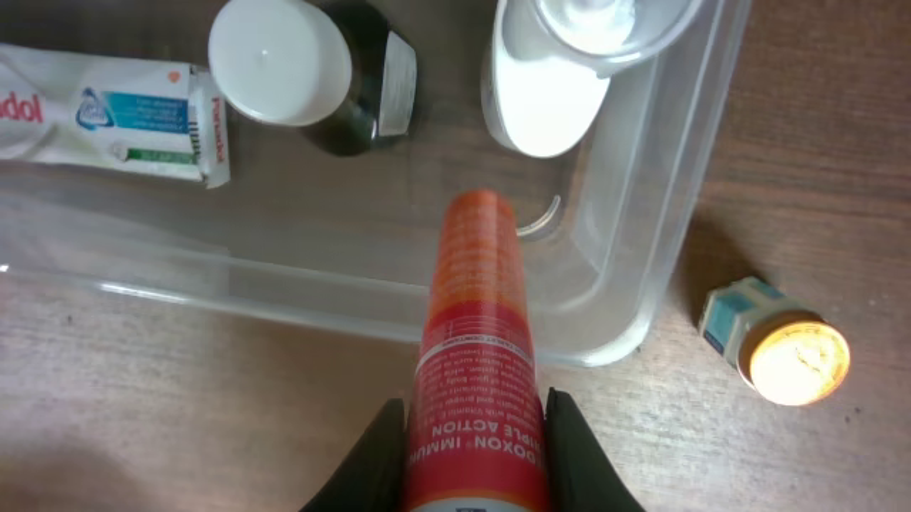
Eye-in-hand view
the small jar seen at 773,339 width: 3.7 cm
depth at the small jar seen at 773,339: 18.8 cm
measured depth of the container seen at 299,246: 24.6 cm
